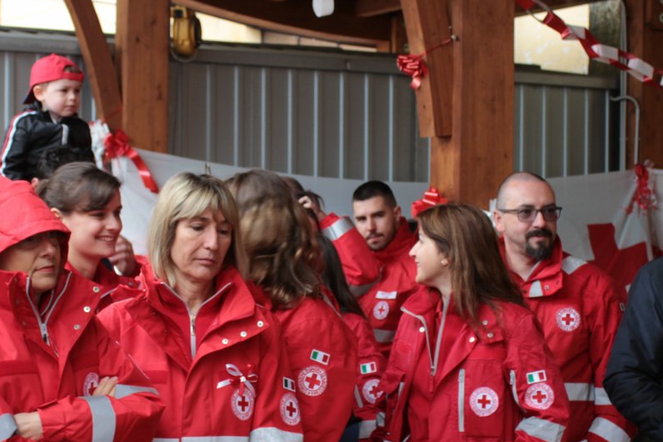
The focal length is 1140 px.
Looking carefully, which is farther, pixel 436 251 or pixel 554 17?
pixel 554 17

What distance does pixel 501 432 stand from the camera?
11.8 feet

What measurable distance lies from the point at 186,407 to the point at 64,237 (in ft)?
1.87

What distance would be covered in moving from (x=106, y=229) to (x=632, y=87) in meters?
7.12

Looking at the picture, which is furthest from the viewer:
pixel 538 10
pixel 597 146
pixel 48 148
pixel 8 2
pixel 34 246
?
pixel 8 2

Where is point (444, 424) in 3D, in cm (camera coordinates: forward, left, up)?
(356, -36, -64)

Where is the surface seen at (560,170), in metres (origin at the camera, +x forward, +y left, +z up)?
(9.74, -1.94, 0.43)

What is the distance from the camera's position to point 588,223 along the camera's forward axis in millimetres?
7459

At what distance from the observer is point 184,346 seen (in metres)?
3.04

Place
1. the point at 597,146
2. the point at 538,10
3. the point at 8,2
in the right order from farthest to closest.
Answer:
the point at 8,2, the point at 597,146, the point at 538,10

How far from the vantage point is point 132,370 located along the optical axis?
295 centimetres

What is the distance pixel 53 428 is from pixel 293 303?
2.99 feet

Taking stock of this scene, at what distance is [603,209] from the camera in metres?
7.52

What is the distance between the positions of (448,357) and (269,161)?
517 cm

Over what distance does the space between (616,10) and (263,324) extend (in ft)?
29.5

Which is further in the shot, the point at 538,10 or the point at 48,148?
the point at 538,10

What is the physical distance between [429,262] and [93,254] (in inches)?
42.9

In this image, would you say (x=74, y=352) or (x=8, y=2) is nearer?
(x=74, y=352)

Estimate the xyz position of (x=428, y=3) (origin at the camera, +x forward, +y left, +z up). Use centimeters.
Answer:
(494, -42, 94)

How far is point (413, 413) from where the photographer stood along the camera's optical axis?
3690 mm

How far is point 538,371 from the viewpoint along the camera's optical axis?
356cm

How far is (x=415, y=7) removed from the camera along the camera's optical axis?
16.2ft

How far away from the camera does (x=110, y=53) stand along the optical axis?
7414 millimetres
